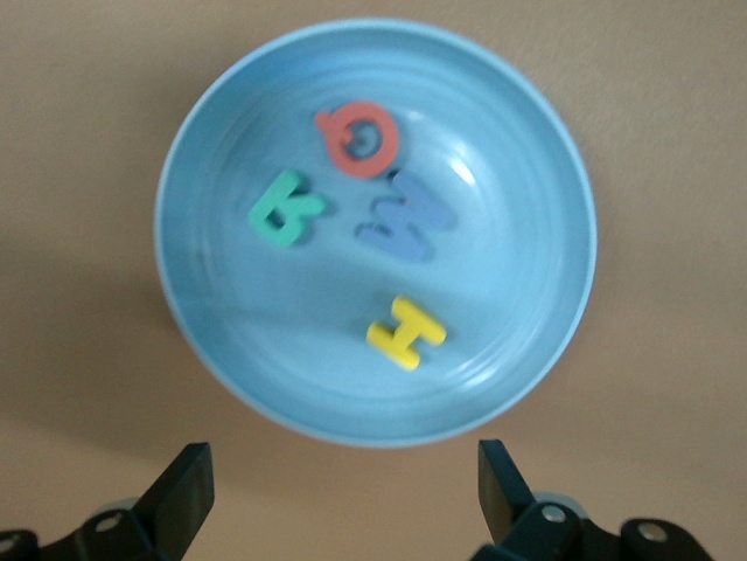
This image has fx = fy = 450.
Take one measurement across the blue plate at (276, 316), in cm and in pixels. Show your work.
Physical span ~ 19.3 cm
Edge pixels: (155, 232), (595, 232)
Apparent span = 595 - 155 = 440 px
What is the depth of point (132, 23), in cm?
19.9
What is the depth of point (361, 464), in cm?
27.0
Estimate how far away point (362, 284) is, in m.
0.227
